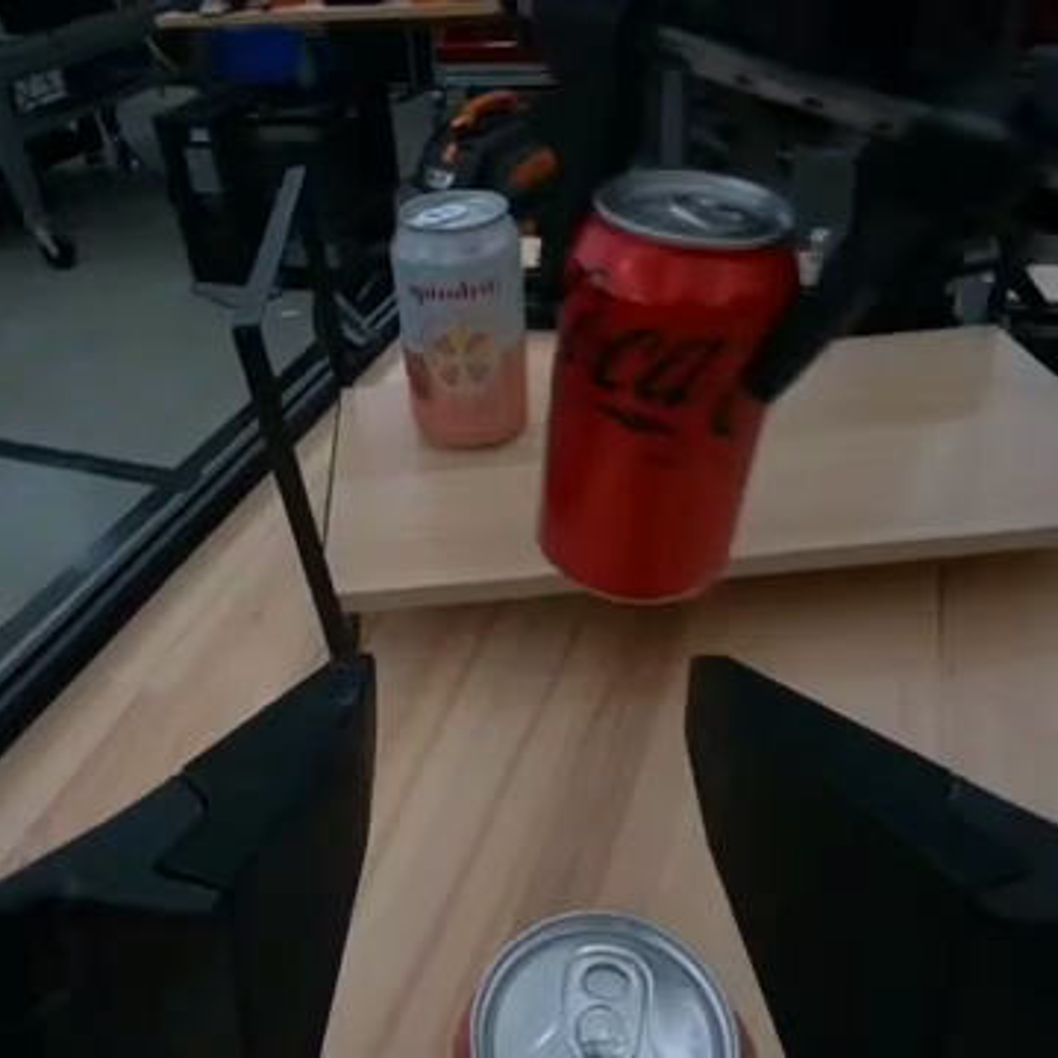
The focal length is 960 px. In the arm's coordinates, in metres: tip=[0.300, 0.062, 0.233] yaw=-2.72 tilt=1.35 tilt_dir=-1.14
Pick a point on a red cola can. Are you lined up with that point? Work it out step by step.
Red cola can: pixel (662, 383)
Spot straight below the gripper: below the image
Error right in the image ~ 0.045 m
Error up in the image ~ 0.162 m
Image right, in the arm's axes = (cos(yaw), sin(yaw)) = (cos(-2.72), sin(-2.72)) = (-0.912, -0.409)
Image up, in the arm's axes = (-sin(yaw), cos(yaw)) = (0.409, -0.912)
Move = error right * image right + error up * image up = 0.045 * (-0.912, -0.409) + 0.162 * (0.409, -0.912) = (0.025, -0.166) m
Target = tip + move = (0.300, 0.062) + (0.025, -0.166) = (0.325, -0.104) m
Length of the move = sqrt(0.025**2 + (-0.166)**2) = 0.168 m
Lined up (within 0.02 m)? 0.168 >= 0.02, so no
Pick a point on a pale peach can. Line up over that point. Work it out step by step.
Pale peach can: pixel (459, 318)
Spot straight below the gripper: below the image
Error right in the image ~ -0.013 m
Error up in the image ~ 0.372 m
Image right, in the arm's axes = (cos(yaw), sin(yaw)) = (cos(-2.72), sin(-2.72)) = (-0.912, -0.409)
Image up, in the arm's axes = (-sin(yaw), cos(yaw)) = (0.409, -0.912)
Move = error right * image right + error up * image up = -0.013 * (-0.912, -0.409) + 0.372 * (0.409, -0.912) = (0.164, -0.334) m
Target = tip + move = (0.300, 0.062) + (0.164, -0.334) = (0.464, -0.272) m
Length of the move = sqrt(0.164**2 + (-0.334)**2) = 0.372 m
Lined up before moving (within 0.02 m)? 0.372 >= 0.02, so no
